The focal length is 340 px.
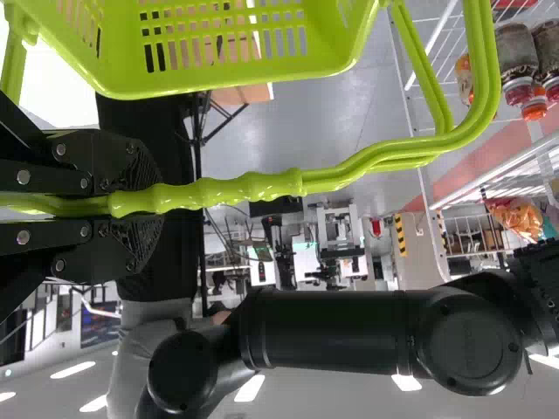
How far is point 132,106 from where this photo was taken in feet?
4.14

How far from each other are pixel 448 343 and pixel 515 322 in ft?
0.21

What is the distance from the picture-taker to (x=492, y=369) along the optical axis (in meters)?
0.25

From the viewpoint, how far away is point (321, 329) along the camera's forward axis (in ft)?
0.97

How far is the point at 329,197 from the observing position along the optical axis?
4.61m

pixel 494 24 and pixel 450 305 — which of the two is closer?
pixel 450 305

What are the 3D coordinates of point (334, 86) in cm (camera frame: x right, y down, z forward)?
(32.2, -69.9, 200.3)

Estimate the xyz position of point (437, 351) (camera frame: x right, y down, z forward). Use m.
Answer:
(0.120, 0.110, 0.258)

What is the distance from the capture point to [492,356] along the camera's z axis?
0.829 ft

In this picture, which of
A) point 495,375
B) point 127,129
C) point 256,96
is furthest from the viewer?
point 256,96

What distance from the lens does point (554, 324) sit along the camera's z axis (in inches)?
10.29

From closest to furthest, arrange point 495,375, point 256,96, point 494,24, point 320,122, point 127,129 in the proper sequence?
point 495,375 → point 494,24 → point 127,129 → point 256,96 → point 320,122

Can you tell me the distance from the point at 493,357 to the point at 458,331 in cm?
3.1

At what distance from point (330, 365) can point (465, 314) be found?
0.12 metres

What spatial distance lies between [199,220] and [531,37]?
117.8 cm

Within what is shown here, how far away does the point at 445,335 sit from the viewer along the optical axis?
0.26 m

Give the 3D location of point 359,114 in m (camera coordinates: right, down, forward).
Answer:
(0.551, -0.627, 2.349)

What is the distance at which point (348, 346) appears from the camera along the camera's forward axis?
0.29 m

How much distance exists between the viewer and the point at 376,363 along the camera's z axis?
28.7cm

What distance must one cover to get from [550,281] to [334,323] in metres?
0.17

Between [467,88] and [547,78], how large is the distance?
118mm

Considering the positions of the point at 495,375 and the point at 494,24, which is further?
the point at 494,24

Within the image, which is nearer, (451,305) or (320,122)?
(451,305)
